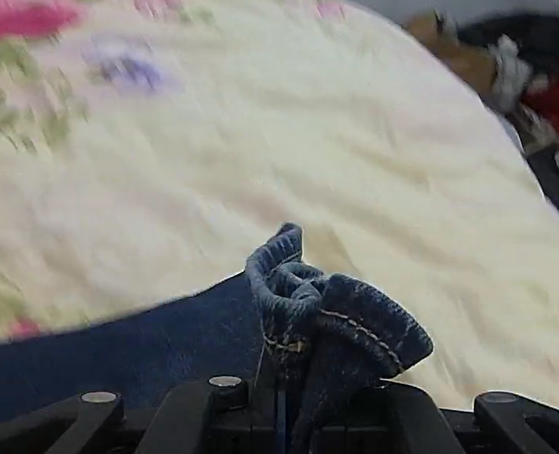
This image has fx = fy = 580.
**Question:** Tell me how far into the scene the surface at (54, 68) sits, measured from the camera. Use m.
**Answer:** 0.443

**Question:** How far off is the surface at (323, 315) from whoever took this picture, in m?
**Answer:** 0.103

**Question:** Determine the distance from the surface at (206, 283) to the surface at (79, 54). Use m.
**Answer:** 0.251

**Question:** How distant is the surface at (301, 119) from the surface at (54, 68), in m?
**Answer:** 0.213

**Question:** distance from camera to the surface at (301, 119), in m?
**Answer:** 0.481

**Question:** Does the surface at (437, 319) fall at a range of less than 0.5 meters from the camera?
**Answer:** Yes

**Question:** What's the depth to the surface at (226, 212), in m?
**Answer:** 0.388

**Question:** Which is farther from the spot the photo was taken from, the surface at (79, 54) or the surface at (206, 283)?
**Answer:** surface at (79, 54)

